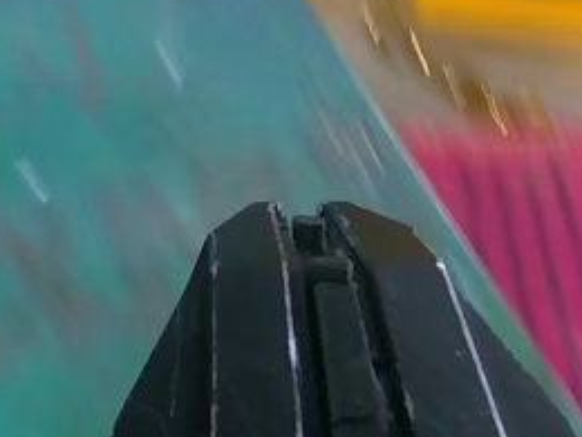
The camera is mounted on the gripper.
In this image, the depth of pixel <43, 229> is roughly 15.0cm.
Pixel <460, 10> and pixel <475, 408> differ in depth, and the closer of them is pixel <475, 408>.
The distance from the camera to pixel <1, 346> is 13.4cm.
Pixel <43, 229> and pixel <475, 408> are 10.2cm apart.
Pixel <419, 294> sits 7.4cm from the camera.
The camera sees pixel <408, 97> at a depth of 26.4cm.
